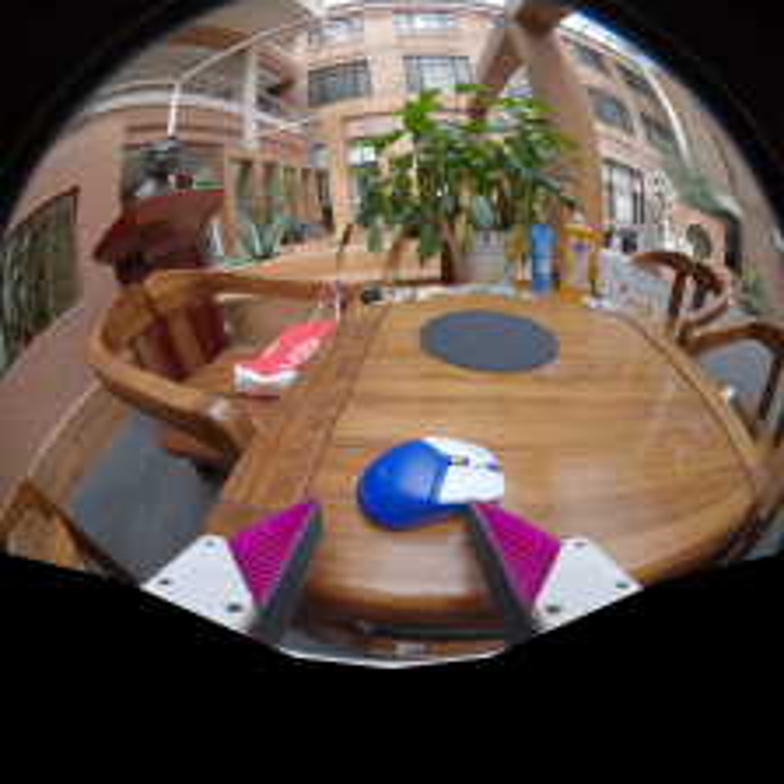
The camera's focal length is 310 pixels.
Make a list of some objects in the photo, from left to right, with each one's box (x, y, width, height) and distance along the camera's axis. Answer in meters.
1. wooden chair: [88, 270, 234, 199], 0.649 m
2. red and white bag: [234, 284, 106, 112], 0.746 m
3. blue and white computer mouse: [357, 438, 147, 90], 0.195 m
4. round black mat: [420, 312, 140, 59], 0.427 m
5. blue tube: [528, 220, 25, 78], 0.542 m
6. yellow bottle: [560, 206, 35, 92], 0.556 m
7. white bottle: [595, 234, 35, 70], 0.523 m

